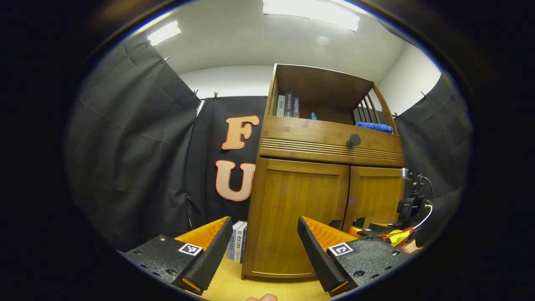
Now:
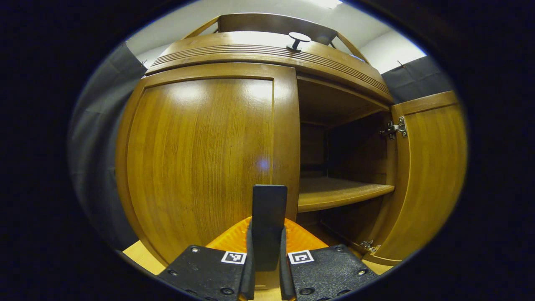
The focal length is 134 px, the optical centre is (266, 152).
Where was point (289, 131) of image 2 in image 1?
[341, 199]
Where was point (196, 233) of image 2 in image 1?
[296, 242]
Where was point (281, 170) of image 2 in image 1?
[336, 214]
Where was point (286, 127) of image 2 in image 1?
[340, 198]
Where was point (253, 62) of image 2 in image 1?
[329, 162]
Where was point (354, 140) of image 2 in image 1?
hidden
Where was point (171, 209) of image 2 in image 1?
[287, 232]
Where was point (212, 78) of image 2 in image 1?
[311, 173]
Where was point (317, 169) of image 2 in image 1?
hidden
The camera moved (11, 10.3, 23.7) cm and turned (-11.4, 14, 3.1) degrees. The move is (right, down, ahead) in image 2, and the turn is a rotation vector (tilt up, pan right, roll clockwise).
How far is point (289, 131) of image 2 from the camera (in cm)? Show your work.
Match in image 1: (341, 199)
Lens distortion: too large to triangulate
Depth ≈ 15.6 cm
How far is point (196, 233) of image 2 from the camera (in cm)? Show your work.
Match in image 1: (296, 242)
Lens distortion: too large to triangulate
Depth ≈ 12.8 cm
